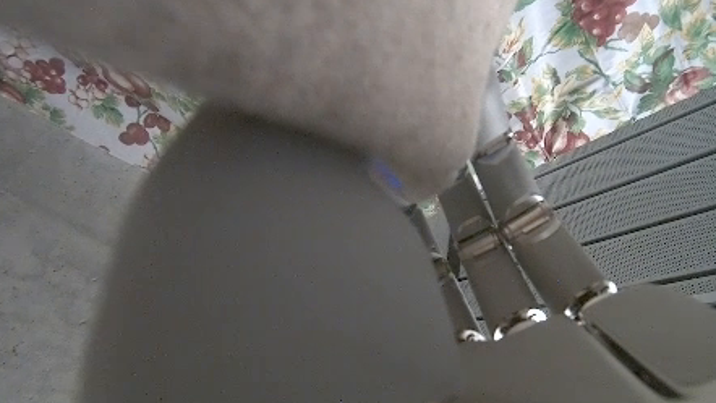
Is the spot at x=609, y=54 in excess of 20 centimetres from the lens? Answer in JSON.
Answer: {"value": true}
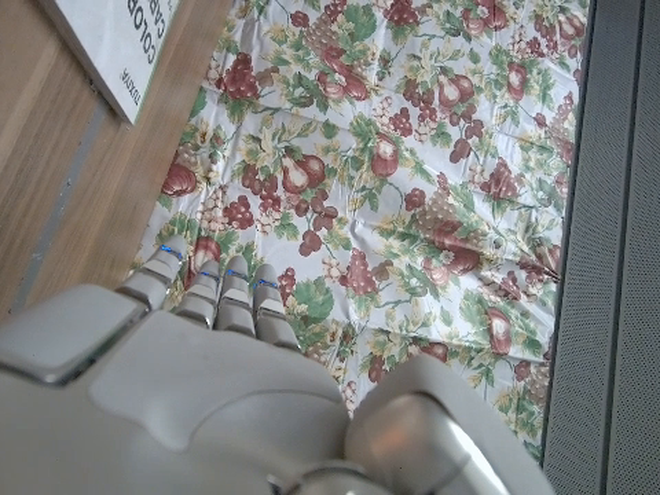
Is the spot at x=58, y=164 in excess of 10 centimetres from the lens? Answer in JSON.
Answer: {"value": true}
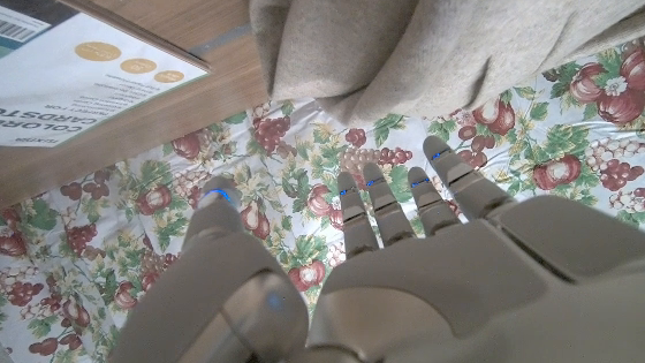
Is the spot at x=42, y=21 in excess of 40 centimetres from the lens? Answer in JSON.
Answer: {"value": false}
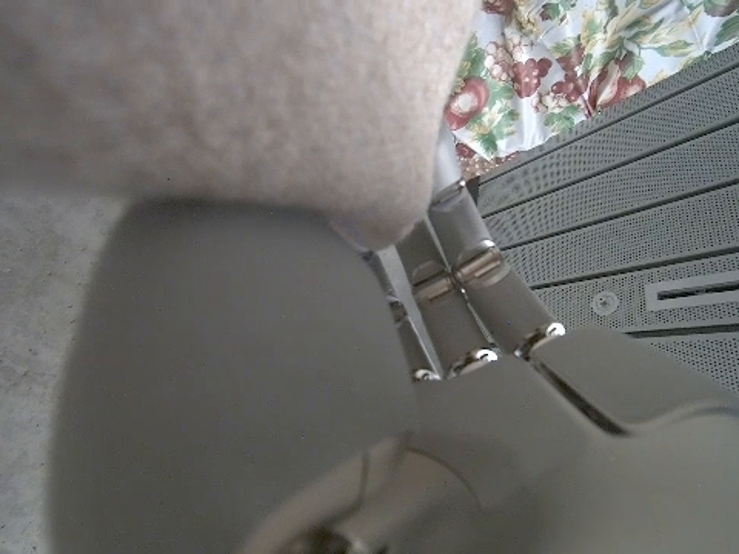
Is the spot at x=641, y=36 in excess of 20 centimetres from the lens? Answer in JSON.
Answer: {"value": true}
